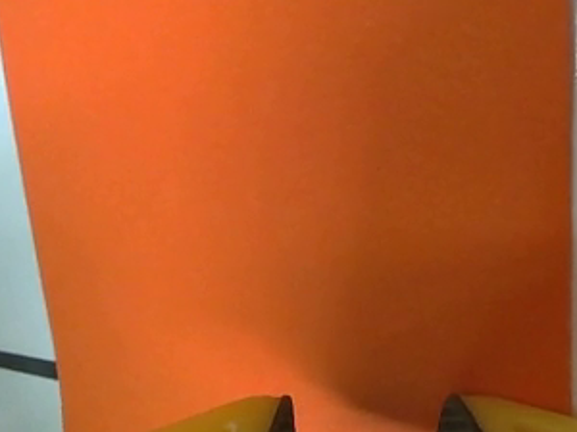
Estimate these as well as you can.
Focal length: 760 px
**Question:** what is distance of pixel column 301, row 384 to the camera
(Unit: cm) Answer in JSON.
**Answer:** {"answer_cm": 10.8}

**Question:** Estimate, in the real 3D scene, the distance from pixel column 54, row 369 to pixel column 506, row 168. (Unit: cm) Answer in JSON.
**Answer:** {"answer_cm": 10.2}

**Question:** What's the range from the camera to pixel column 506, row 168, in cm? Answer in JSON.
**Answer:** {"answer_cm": 7.8}

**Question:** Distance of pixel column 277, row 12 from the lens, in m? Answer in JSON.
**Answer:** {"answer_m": 0.091}

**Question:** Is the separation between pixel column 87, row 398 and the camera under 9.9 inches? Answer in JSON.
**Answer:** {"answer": true}

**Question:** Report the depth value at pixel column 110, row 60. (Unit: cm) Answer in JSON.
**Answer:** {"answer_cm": 11.2}

